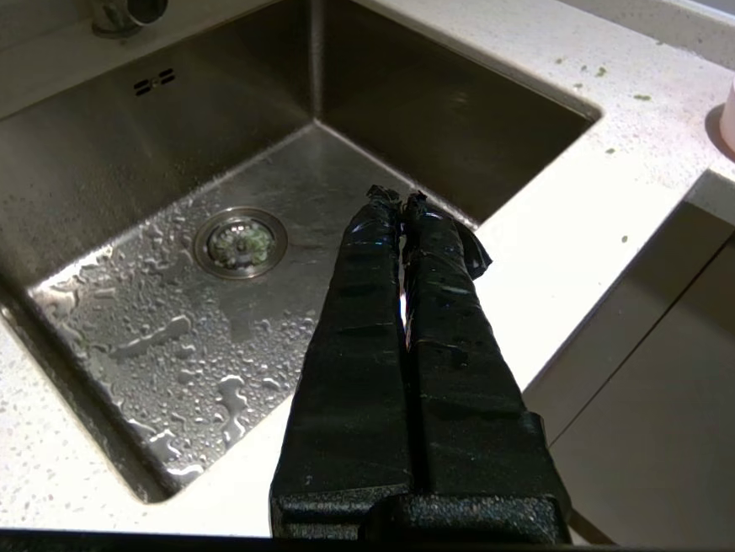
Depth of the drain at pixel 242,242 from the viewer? 26.7 in
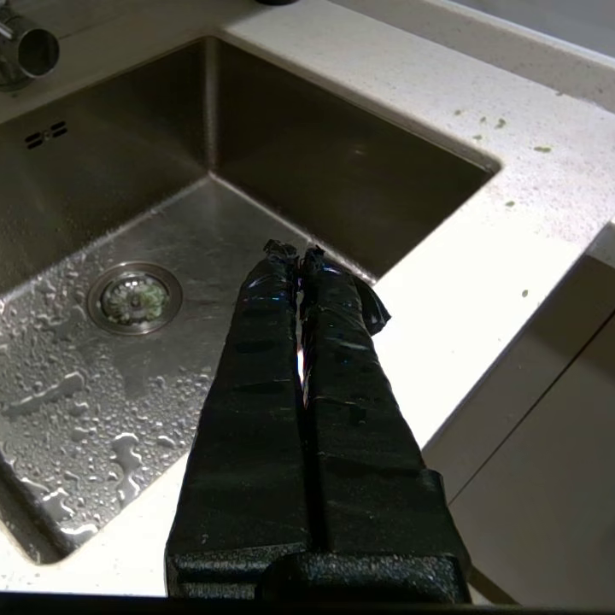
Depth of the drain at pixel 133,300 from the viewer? 26.5 in
